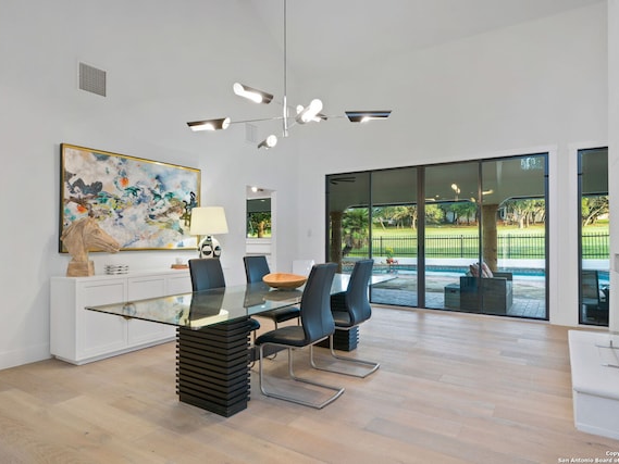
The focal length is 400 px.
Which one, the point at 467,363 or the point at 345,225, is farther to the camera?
the point at 345,225

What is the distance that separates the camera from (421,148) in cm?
653

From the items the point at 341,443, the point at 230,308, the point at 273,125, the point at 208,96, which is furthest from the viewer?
the point at 273,125

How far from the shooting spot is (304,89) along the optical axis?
7.75m

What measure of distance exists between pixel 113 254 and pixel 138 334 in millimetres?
973

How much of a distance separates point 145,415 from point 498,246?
5237 mm

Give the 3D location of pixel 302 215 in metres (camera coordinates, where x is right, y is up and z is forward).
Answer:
(-0.13, 0.32, 7.72)

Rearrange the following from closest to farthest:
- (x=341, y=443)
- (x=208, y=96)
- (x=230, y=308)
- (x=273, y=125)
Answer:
(x=341, y=443) → (x=230, y=308) → (x=208, y=96) → (x=273, y=125)

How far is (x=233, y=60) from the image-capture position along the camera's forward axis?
619cm

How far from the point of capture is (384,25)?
618 cm

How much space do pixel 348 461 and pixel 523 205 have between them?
495cm

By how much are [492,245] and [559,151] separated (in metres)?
1.55

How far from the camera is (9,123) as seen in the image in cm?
367

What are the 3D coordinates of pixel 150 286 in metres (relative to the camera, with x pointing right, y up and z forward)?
(-1.76, -0.60, 4.39)

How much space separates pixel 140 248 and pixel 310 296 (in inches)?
109

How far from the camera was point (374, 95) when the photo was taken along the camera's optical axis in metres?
6.98

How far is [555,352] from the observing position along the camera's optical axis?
4.18 meters

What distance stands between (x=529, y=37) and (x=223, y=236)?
525 cm

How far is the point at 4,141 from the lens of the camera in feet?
11.9

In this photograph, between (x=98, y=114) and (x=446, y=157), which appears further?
(x=446, y=157)

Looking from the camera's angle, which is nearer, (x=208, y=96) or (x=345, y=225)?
(x=208, y=96)

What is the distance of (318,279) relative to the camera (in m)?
2.93

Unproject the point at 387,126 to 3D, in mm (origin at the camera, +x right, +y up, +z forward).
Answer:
(1331, 1796, 6822)
